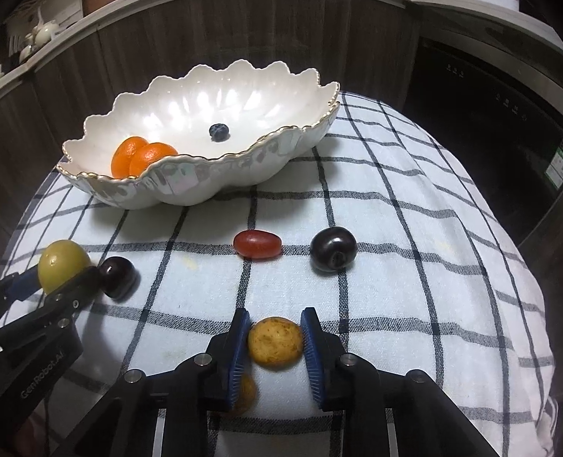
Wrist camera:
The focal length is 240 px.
Tell me how far into the scene pixel column 82, row 156 sits, measured from the camera.
=> approx. 6.7 inches
Okay, the speckled fruit @ column 276, row 341 versus pixel column 383, row 229: which one's closer to the camera?
=> the speckled fruit @ column 276, row 341
distance from camera to pixel column 353, row 144?
=> approx. 9.5 inches
How far is pixel column 412, row 165 from where the picture was taken?
=> approx. 8.3 inches
From where this photo was taken, how far away is pixel column 296, row 283?
=> approx. 5.5 inches
Estimate, in the real 3D scene, the distance from the speckled fruit @ column 276, row 341 to pixel column 82, row 156.
=> approx. 9.7 inches
How far off is pixel column 263, row 244 from whoever took this picture?
=> approx. 5.6 inches
Give me the range from the camera to pixel column 405, row 344.
=> approx. 4.3 inches
